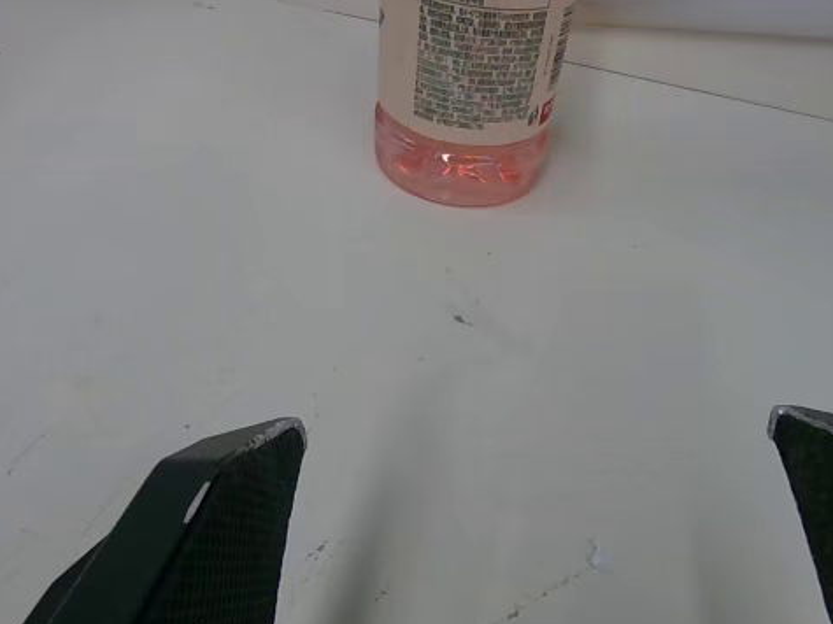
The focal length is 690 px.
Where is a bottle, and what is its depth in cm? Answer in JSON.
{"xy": [470, 41], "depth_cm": 19.1}
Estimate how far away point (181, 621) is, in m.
0.063
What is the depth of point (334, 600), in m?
0.140
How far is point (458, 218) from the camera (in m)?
0.234
